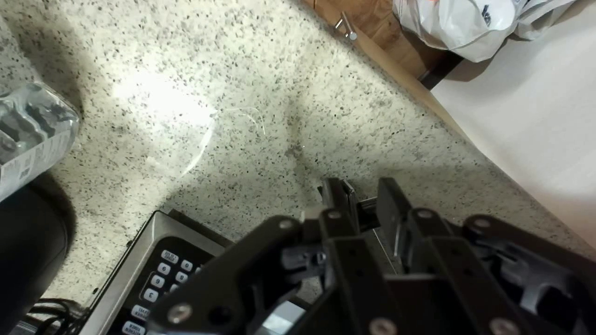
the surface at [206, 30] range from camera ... 300 millimetres
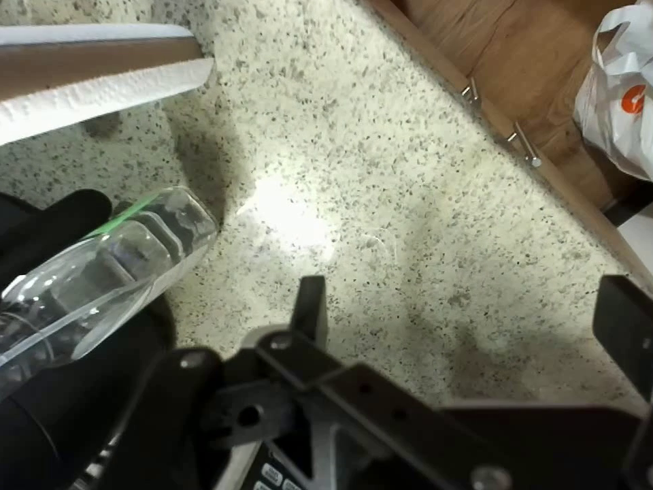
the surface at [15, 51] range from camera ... 238 millimetres
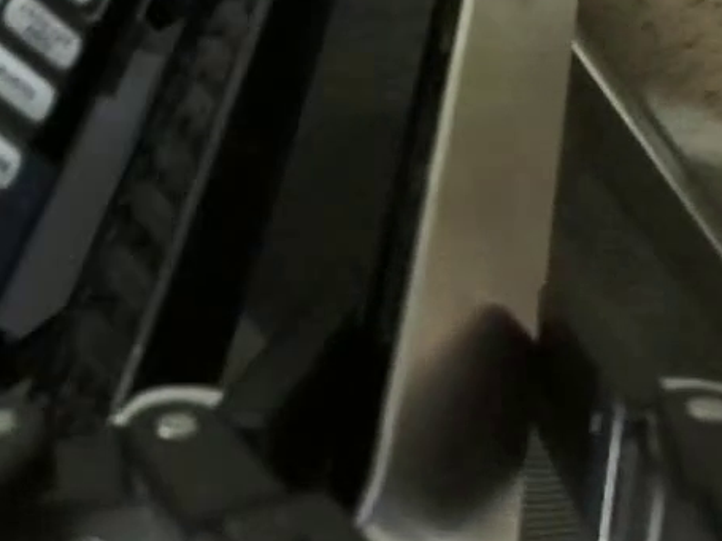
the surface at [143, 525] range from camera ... 114 millimetres
